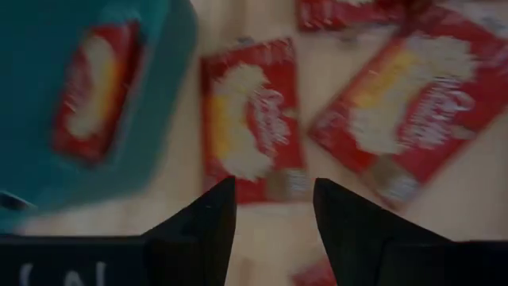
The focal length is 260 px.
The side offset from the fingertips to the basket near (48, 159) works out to 25.6 centimetres left.
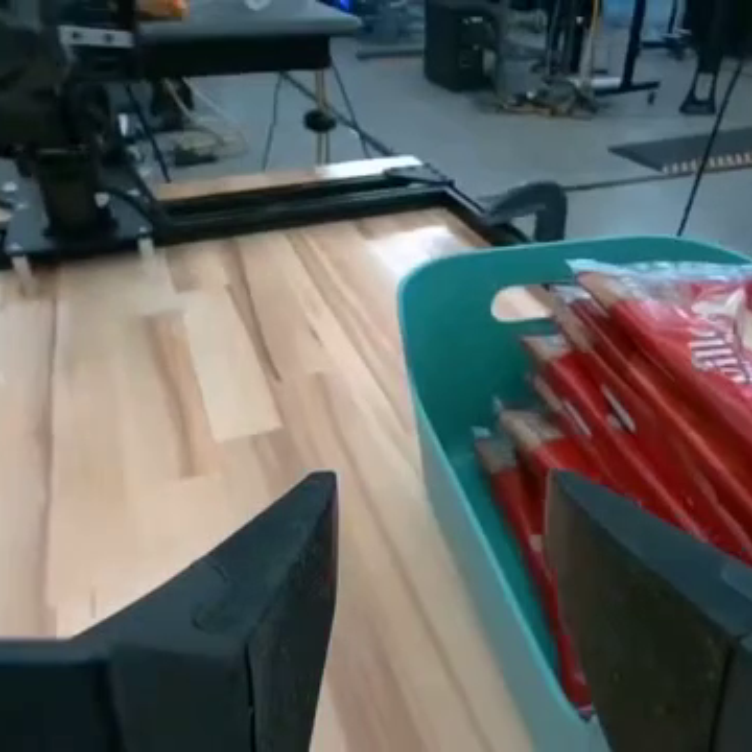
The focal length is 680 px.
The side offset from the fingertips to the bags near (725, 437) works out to 10.4 centimetres right.
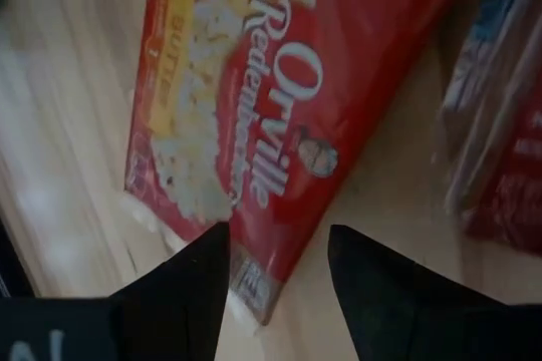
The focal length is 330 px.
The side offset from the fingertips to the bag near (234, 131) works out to 1.7 centimetres left.
